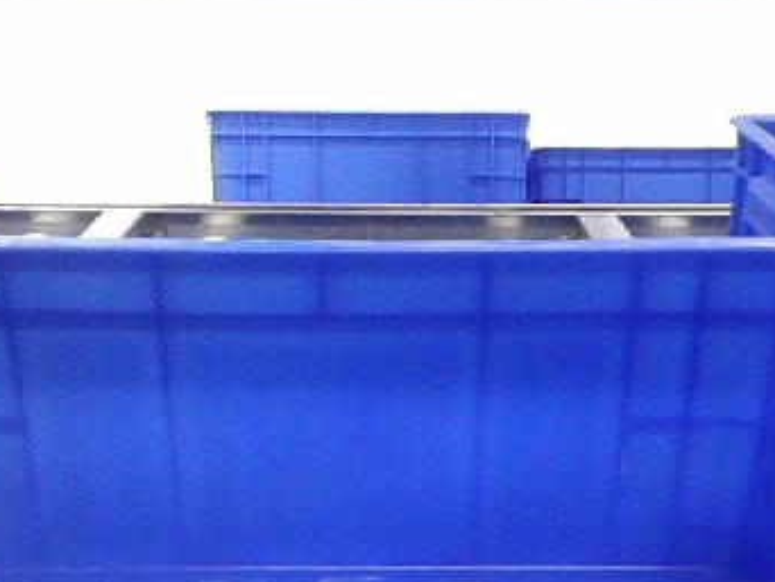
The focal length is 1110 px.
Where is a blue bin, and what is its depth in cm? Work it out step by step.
Location: (270, 157)
Endpoints: (213, 157), (524, 159)
Apparent size = sqrt((524 - 213)^2 + (159 - 157)^2) = 311 px
Real size ≈ 42.3 cm
Depth = focal length * real size / apparent size = 1110 * 42.3 / 311 = 151.0 cm
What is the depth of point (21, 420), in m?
0.497
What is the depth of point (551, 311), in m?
0.481
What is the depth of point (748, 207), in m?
0.727
